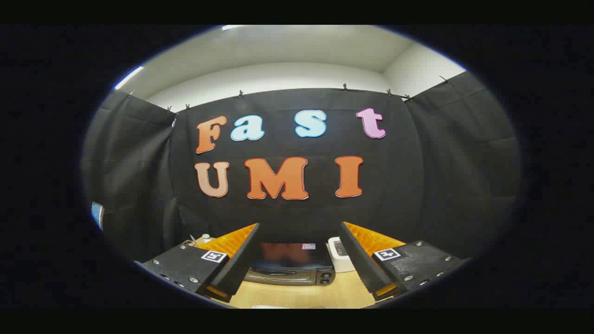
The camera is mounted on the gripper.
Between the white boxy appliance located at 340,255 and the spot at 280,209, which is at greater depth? the spot at 280,209
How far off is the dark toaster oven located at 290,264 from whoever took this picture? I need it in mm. 472 mm
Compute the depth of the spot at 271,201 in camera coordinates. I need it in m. 0.914 m
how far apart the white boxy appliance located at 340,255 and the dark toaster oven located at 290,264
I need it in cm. 21.0 cm
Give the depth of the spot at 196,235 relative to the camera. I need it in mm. 930 mm
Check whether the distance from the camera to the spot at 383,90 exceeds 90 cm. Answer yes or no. yes
